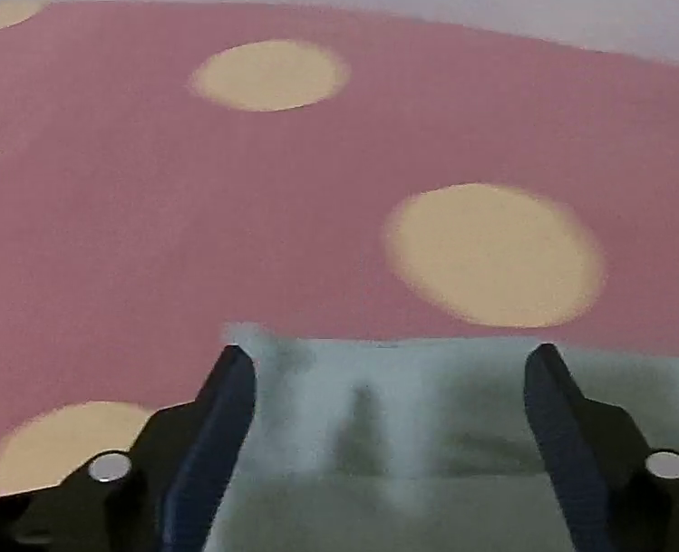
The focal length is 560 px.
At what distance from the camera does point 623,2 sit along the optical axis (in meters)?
0.408

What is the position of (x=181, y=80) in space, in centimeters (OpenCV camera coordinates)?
(-11.4, -13.5, 36.6)

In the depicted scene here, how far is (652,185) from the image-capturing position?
0.983 ft

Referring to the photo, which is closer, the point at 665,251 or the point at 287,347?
the point at 287,347

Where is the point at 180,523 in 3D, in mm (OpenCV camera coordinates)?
(-24, 38, 77)

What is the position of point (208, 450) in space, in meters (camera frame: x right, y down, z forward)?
(-0.023, 0.030, 0.092)

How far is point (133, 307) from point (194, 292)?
2.9 centimetres

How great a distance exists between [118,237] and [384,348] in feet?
0.483

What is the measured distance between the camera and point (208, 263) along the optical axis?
0.257 metres

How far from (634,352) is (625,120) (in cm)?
20.4

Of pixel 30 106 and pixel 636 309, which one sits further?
pixel 30 106

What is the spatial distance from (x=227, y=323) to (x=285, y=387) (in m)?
0.048

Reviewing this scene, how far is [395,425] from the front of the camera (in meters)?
0.193

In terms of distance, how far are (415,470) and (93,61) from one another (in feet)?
1.259

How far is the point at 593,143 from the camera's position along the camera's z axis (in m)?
0.324

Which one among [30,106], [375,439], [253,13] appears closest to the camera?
[375,439]

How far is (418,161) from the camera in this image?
30.7 cm

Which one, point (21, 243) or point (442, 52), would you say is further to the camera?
point (442, 52)

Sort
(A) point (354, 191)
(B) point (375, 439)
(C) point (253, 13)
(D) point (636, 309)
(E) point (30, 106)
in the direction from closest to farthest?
1. (B) point (375, 439)
2. (D) point (636, 309)
3. (A) point (354, 191)
4. (E) point (30, 106)
5. (C) point (253, 13)

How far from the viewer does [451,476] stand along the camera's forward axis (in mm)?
183

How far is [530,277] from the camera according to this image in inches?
9.89

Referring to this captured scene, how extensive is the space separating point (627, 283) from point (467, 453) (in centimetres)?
12.9

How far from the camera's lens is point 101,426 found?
201 mm
